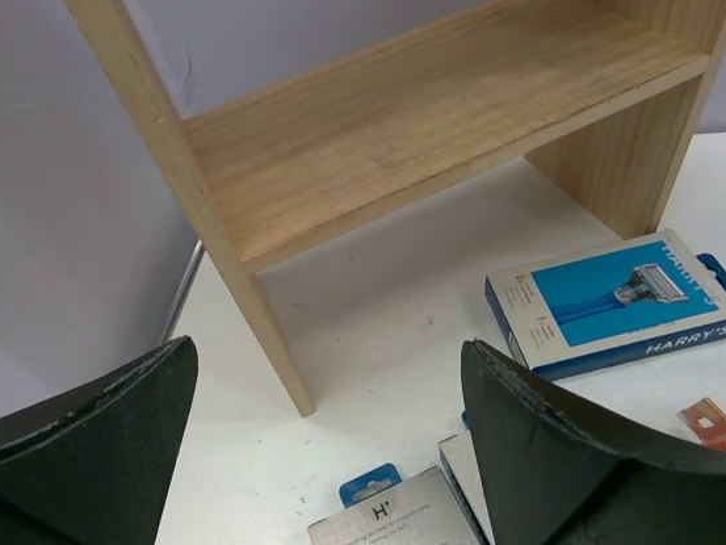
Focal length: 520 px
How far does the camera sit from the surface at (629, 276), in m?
0.488 meters from the camera.
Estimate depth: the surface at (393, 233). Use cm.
Depth: 62.1 centimeters.
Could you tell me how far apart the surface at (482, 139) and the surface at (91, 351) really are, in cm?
Roughly 41.8 centimeters.
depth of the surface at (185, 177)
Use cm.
I'd estimate 27.1 centimeters.
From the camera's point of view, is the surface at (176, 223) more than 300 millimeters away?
yes
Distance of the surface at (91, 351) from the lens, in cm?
Close to 50.4 centimeters.
